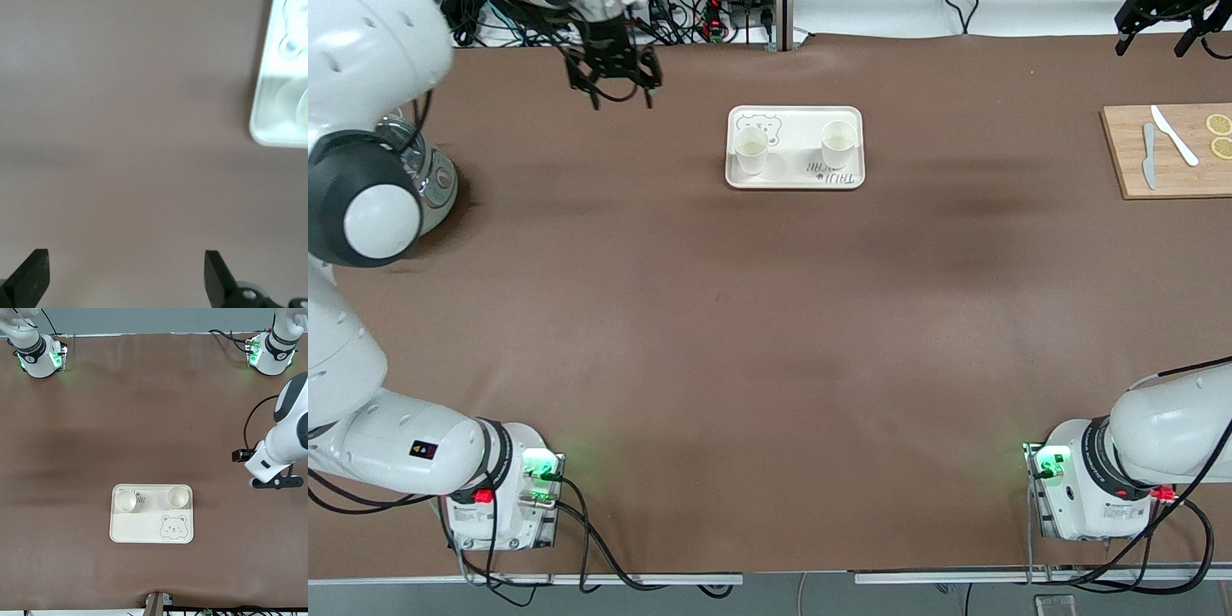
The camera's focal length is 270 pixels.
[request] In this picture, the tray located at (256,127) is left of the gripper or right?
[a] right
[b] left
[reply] [a]
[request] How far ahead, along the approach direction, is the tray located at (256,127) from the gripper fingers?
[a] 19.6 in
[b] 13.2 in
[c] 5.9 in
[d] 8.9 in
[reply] [d]
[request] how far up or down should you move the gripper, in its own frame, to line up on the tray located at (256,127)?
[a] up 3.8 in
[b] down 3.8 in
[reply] [a]
